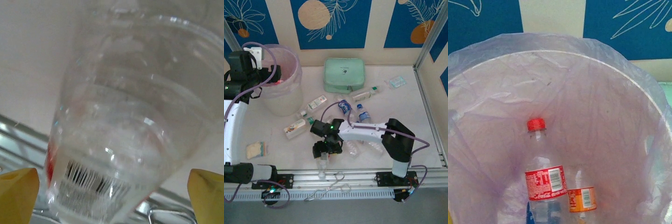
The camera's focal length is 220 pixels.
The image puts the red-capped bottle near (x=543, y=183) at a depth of 336 mm.
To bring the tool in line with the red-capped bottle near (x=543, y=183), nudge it left.
